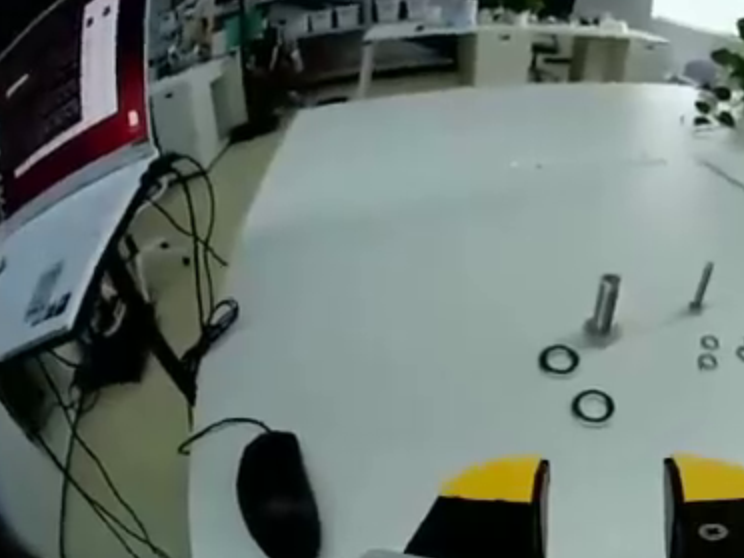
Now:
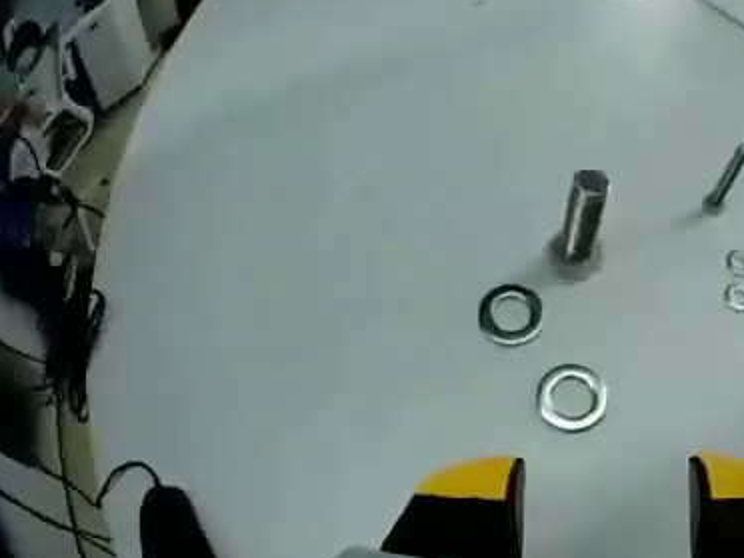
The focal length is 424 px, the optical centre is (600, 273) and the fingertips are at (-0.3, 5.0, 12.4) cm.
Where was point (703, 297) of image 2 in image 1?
[684, 360]
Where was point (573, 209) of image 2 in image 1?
[601, 298]
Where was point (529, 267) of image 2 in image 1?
[571, 336]
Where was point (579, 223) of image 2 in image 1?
[604, 306]
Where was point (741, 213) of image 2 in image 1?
[715, 312]
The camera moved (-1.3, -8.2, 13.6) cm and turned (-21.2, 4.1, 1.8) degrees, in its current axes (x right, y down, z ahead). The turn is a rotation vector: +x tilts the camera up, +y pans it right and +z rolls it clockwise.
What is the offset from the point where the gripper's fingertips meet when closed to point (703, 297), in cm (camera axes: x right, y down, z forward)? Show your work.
Same point in image 1: (684, 360)
Lens distortion: small
With the camera's turn undone = (684, 360) rotated by (21.2, -4.1, -1.8) degrees = (652, 199)
Shift in y = 199 - 297 = -98 px
Pixels from centre = 199 - 273 = -74 px
Depth = (focal length · move down - pixels from centre · move ahead) / shift = (424 · (-8.2) - (-74) · 13.6) / (-98) = (-3476.8 - (-1006.4)) / (-98) = -2470.4 / (-98) = 25.2 cm
Right of the camera = (x - centre x) · depth / focal length = (703 - 600) · 25.2 / 424 = 6.1 cm
Down from the camera = (y - centre y) · depth / focal length = (297 - 273) · 25.2 / 424 = 1.4 cm
From the fingertips = (right, down, depth) - fingertips = (6.1, 1.4, 25.2) - (-0.3, 5.0, 12.4) = (6.4, -3.6, 12.8) cm
Between the fingers? no
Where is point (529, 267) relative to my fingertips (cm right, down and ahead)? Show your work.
Same point in image 1: (571, 336)
Lens distortion: small
With the camera's turn undone = (571, 336) rotated by (21.2, -4.1, -1.8) degrees = (539, 178)
Shift in y = 178 - 267 = -89 px
Pixels from centre = 178 - 273 = -95 px
Depth = (focal length · move down - pixels from centre · move ahead) / shift = (424 · (-8.2) - (-95) · 13.6) / (-89) = (-3476.8 - (-1292)) / (-89) = -2184.8 / (-89) = 24.5 cm
Right of the camera = (x - centre x) · depth / focal length = (529 - 600) · 24.5 / 424 = -4.1 cm
Down from the camera = (y - centre y) · depth / focal length = (267 - 273) · 24.5 / 424 = -0.3 cm
From the fingertips = (right, down, depth) - fingertips = (-4.1, -0.3, 24.5) - (-0.3, 5.0, 12.4) = (-3.8, -5.3, 12.1) cm
Between the fingers? no
